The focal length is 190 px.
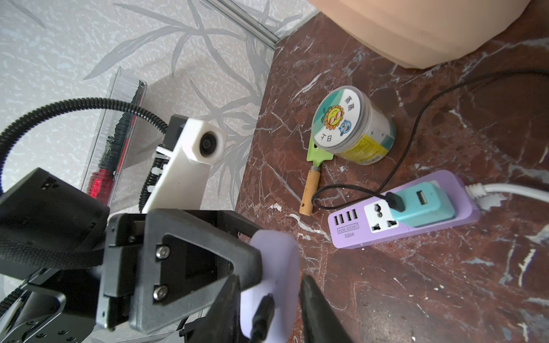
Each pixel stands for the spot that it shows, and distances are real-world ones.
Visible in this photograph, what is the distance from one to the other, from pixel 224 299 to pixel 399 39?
0.901ft

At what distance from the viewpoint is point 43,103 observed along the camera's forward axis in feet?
1.433

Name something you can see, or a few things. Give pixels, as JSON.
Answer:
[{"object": "black cable", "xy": [395, 201]}, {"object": "cable plug", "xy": [263, 311]}]

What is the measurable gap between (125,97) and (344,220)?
0.522m

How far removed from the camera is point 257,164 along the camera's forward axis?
22.99 inches

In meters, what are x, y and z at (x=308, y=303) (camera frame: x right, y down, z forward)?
(0.016, 0.047, 0.074)

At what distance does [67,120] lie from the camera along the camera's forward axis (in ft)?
1.511

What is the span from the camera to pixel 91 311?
0.573 feet

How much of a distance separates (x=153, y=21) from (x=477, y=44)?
671 millimetres

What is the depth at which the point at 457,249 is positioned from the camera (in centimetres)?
20.1

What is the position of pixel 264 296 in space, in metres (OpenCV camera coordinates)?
(-0.002, 0.059, 0.098)

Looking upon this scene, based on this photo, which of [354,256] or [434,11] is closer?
[434,11]

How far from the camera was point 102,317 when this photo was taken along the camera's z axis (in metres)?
0.113

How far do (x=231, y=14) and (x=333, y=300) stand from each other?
2.442 ft

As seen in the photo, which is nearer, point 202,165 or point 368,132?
point 202,165

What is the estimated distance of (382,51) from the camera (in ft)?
0.796

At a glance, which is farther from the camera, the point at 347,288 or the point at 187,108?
the point at 187,108

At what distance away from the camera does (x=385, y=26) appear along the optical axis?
0.627 feet
